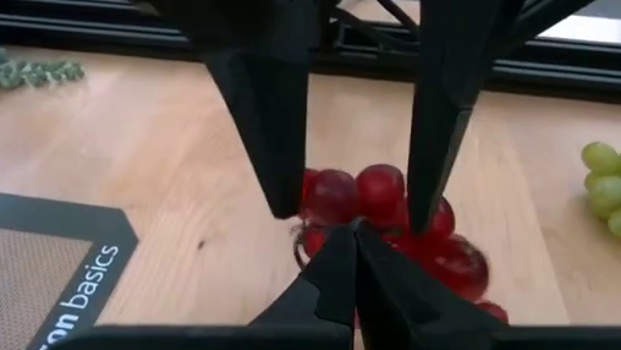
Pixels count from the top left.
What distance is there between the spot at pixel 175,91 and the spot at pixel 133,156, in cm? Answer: 8.3 cm
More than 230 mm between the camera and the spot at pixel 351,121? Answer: Yes
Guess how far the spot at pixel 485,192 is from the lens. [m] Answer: 0.259 m
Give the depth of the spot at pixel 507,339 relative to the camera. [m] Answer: 0.034 m
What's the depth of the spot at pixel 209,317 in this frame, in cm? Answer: 19.7 cm
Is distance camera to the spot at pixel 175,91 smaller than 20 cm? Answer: No
